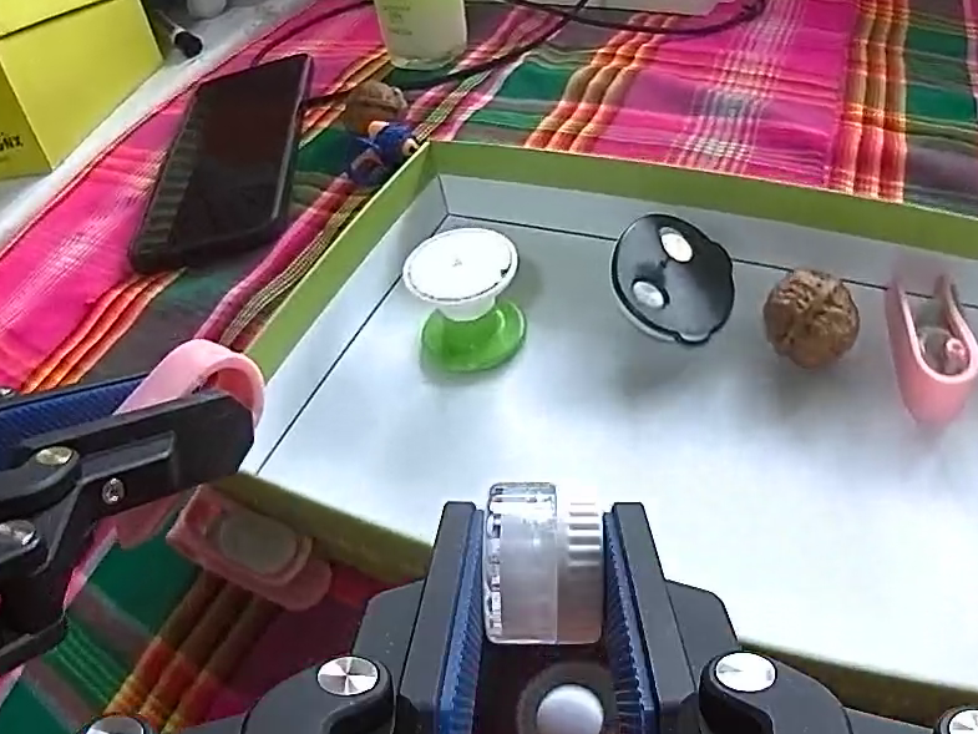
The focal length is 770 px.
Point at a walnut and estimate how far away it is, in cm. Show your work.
Location: (812, 317)
Edge pixels: (787, 357), (837, 277)
Span in pixels = √((837 − 787)² + (357 − 277)²) = 94 px
True span ≈ 2.7 cm
Depth = focal length × true span ÷ span in pixels = 770 × 2.7 ÷ 94 = 22.1 cm
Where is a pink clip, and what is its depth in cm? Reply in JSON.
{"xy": [937, 362], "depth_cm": 20.2}
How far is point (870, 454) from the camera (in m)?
0.195
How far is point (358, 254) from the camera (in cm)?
24.8
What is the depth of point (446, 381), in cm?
23.5
